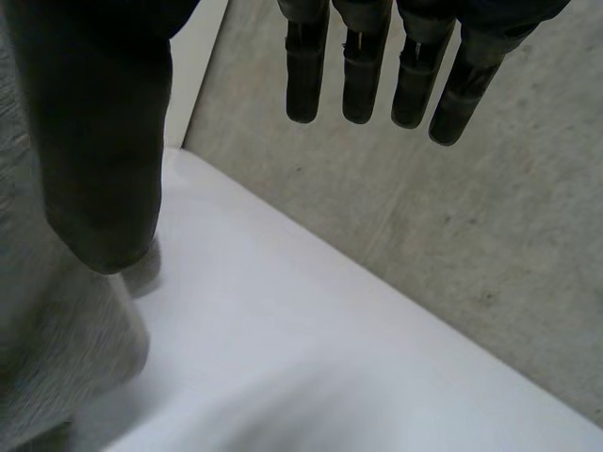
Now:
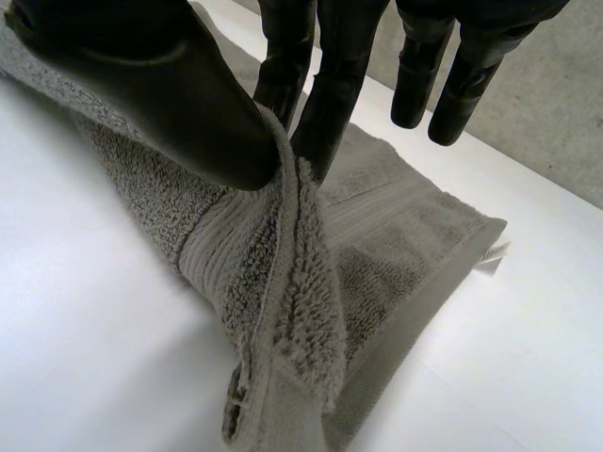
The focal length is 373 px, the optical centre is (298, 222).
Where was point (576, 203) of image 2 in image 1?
out of view
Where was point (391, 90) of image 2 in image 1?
[401, 296]
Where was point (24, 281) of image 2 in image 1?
out of view
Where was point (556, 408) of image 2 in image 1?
out of view
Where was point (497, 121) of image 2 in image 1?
[524, 347]
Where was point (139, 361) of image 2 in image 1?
out of view
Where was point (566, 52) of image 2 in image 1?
[595, 286]
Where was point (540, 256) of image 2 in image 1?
out of view
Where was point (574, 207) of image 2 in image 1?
out of view
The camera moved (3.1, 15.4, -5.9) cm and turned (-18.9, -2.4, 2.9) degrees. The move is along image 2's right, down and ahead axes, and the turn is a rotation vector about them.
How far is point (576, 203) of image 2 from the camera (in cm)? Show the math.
Match in image 1: out of view, so can't triangulate
Depth by eye ~ 55.9 cm
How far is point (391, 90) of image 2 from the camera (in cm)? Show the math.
Match in image 1: (401, 296)
Lens distortion: small
Without the rotation = (401, 296) rotated by (18.9, 2.4, -2.9) degrees = (418, 166)
Disparity in y = 166 - 90 = 76 px
Pixels from centre = 166 - 222 = -56 px
Depth = (focal length * move down - pixels from centre * move ahead) / disparity = (373 * 15.4 - (-56) * (-5.9)) / 76 = (5744.2 - 330.4) / 76 = 5413.8 / 76 = 71.2 cm
